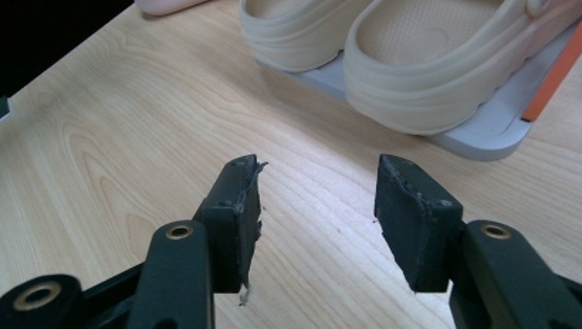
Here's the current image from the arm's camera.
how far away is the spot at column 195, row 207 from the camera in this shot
Approximately 232mm.
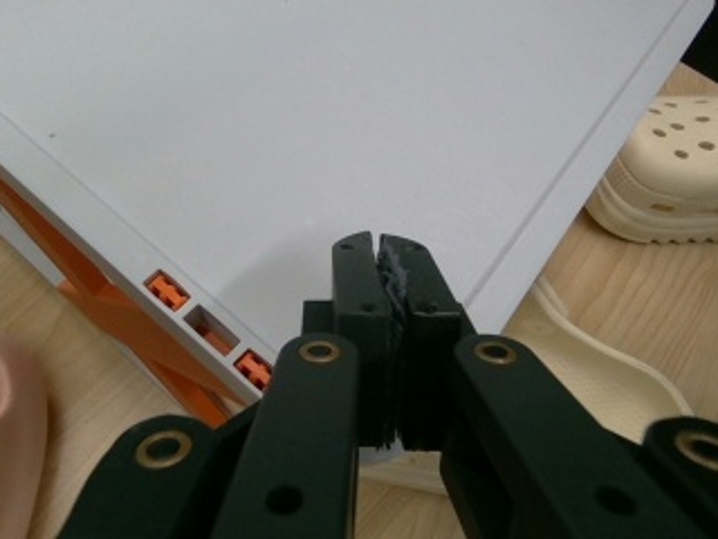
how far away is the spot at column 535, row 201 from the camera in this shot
Approximately 138mm.
